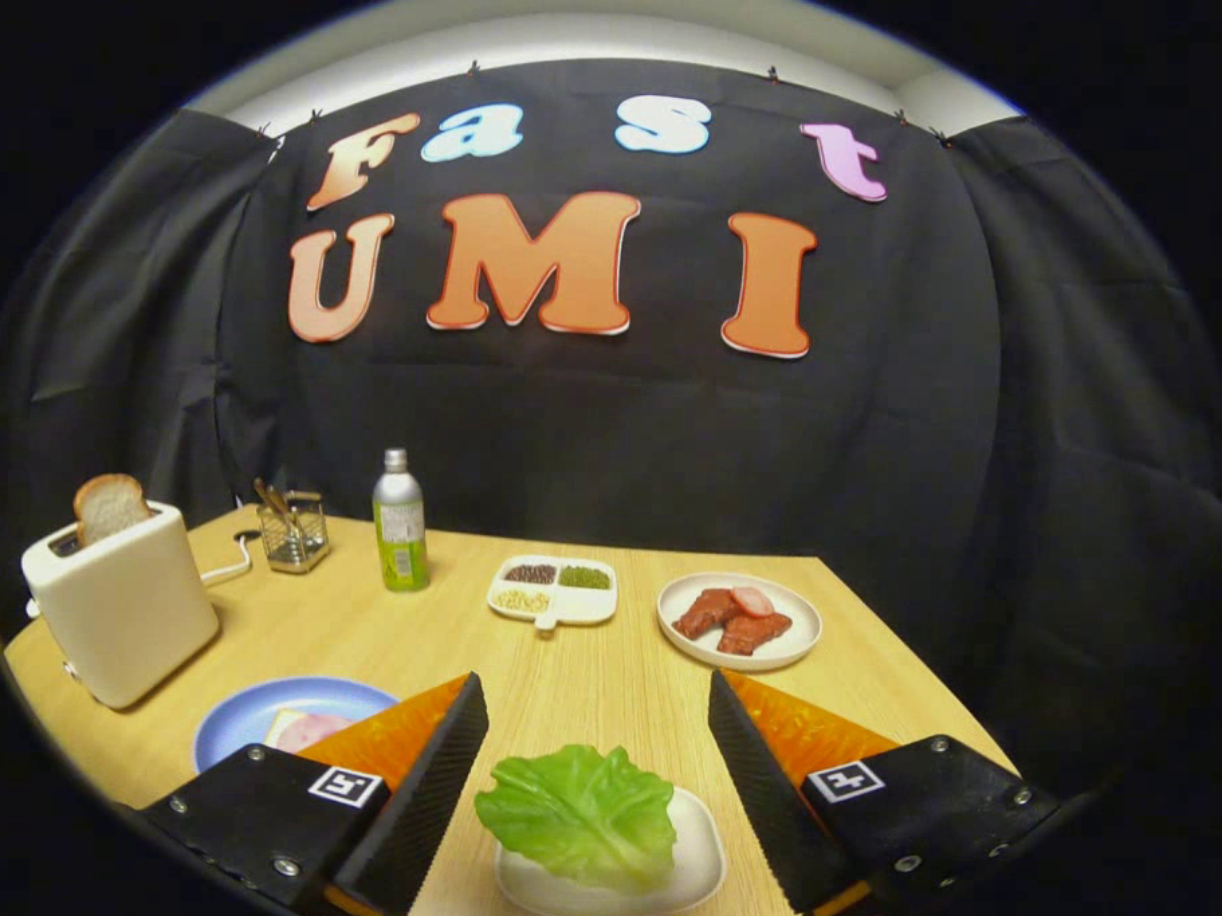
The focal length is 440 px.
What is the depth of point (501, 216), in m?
0.59
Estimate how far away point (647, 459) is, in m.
0.73
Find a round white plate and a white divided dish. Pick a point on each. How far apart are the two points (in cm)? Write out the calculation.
Round white plate: at (781, 652), depth: about 41.6 cm
White divided dish: at (578, 605), depth: about 49.7 cm
Gap across the image: about 22.3 cm
Depth gap = 49.7 - 41.6 = 8.1 cm
Straight-line distance = sqrt(gap across the image^2 + depth gap^2) = sqrt(22.3^2 + 8.1^2) = 23.7 cm
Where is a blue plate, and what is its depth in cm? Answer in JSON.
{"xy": [322, 695], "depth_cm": 27.1}
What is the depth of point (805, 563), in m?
0.66
